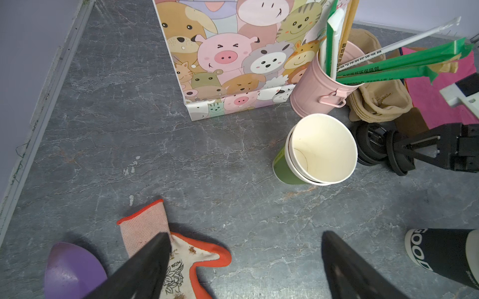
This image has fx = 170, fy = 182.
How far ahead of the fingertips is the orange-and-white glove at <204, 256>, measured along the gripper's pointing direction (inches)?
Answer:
4 in.
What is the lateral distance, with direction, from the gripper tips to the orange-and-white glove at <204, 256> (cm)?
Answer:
Probably 6 cm left.
